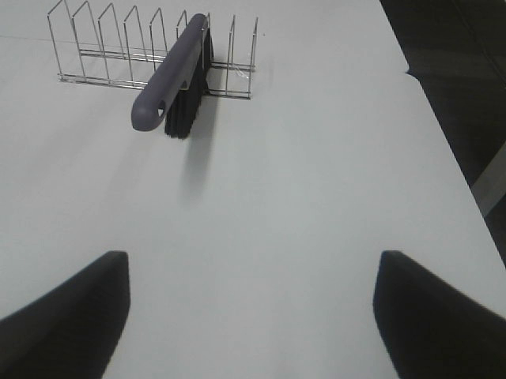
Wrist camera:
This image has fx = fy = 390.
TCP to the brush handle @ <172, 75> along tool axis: 348 millimetres.
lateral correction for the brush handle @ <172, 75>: Left.
